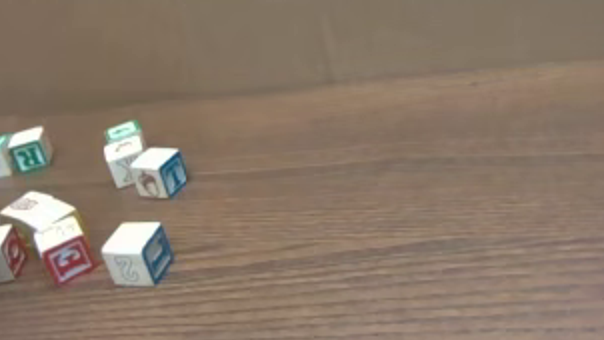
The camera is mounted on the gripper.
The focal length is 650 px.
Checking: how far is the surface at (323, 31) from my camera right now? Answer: 24.7in or so.
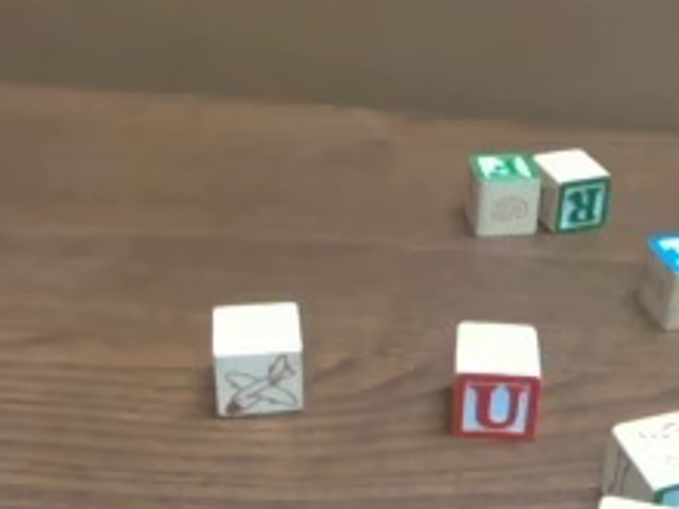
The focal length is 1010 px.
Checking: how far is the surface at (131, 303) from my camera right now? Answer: 17.1in or so.
